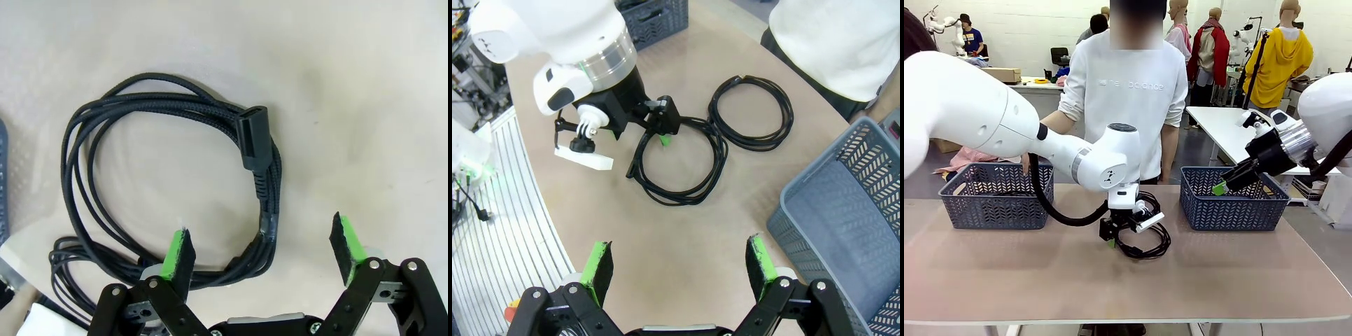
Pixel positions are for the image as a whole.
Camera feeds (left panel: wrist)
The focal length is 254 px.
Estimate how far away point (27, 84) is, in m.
0.158
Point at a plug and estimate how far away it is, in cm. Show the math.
Position in the image: (253, 136)
Edge pixels: (250, 108), (258, 173)
Size in the image = sqrt((258 - 250)**2 + (173 - 108)**2) = 65 px
True size ~ 3.4 cm
Depth = focal length * true size / size in the image = 254 * 3.4 / 65 = 13.3 cm
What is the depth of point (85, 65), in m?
0.147
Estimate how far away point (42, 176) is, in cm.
19.7
